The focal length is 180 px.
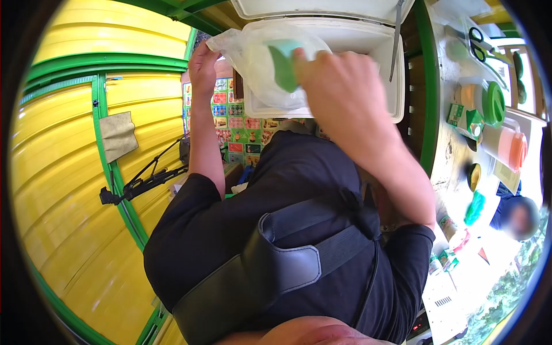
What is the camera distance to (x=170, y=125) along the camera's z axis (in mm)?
1468

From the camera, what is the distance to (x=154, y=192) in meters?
0.933

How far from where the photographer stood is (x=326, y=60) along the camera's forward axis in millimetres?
137

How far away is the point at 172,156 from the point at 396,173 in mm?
1153

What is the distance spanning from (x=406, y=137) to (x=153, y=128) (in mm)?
2161

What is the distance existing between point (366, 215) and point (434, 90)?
1.534ft

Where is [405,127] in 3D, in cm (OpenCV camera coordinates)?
(97.1, -31.5, 115.2)

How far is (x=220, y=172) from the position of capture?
0.405 m

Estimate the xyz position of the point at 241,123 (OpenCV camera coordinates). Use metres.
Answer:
(-0.324, -0.334, 1.318)

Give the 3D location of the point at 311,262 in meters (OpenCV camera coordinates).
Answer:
(0.026, 0.091, 0.150)

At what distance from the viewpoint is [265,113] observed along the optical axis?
51.2 centimetres

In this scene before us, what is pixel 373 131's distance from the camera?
14.1 centimetres

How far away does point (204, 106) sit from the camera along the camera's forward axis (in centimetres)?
32.0

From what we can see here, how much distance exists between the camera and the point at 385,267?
0.185m

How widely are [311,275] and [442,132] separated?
0.540m

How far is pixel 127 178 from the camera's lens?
2.638 feet
